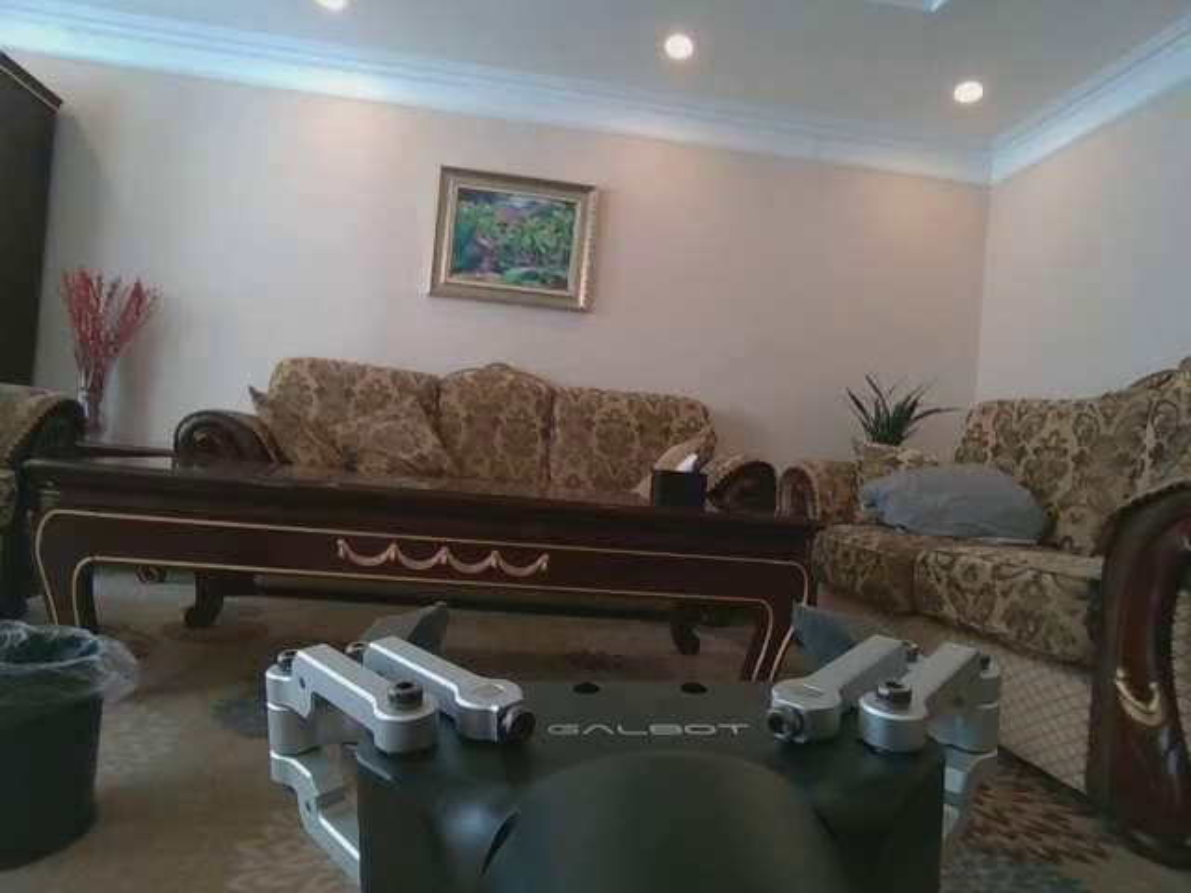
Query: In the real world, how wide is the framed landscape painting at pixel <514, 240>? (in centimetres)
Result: Approx. 76.3 centimetres.
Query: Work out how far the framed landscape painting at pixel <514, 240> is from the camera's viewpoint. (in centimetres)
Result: Approx. 357.1 centimetres.
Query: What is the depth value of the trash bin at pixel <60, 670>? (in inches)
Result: Approx. 37.8 inches.
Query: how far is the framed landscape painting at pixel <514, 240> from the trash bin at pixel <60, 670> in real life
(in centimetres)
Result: Approx. 295.1 centimetres.
